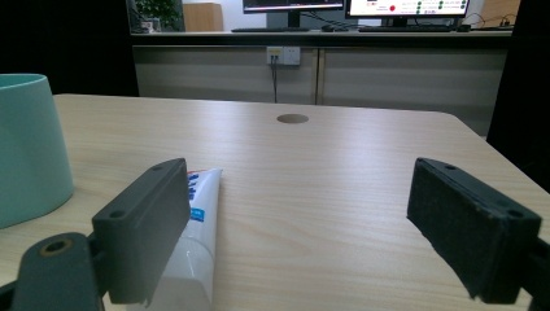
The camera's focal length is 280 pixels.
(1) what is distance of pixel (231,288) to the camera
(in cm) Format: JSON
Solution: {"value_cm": 16.0}
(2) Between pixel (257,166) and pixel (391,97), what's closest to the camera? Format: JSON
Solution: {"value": "pixel (257,166)"}
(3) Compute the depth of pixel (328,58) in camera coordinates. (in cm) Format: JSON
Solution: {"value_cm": 134.9}
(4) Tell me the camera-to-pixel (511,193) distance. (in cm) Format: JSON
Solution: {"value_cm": 24.0}
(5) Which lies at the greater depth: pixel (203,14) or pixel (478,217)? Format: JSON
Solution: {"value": "pixel (203,14)"}
